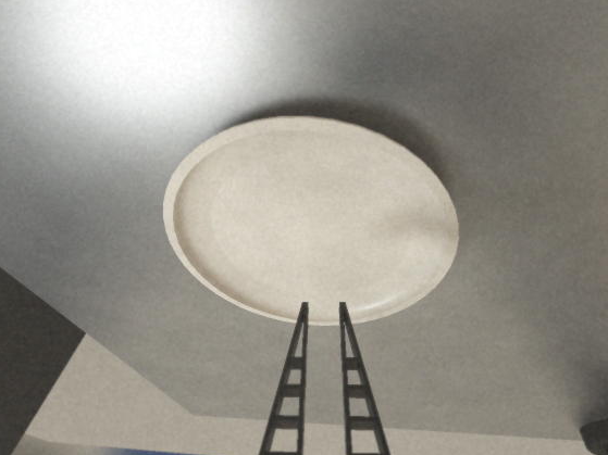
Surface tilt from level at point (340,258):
0°
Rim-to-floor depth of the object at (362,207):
0.011 meters
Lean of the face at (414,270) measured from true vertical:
65°
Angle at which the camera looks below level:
45°
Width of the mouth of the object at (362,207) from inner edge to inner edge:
0.140 meters
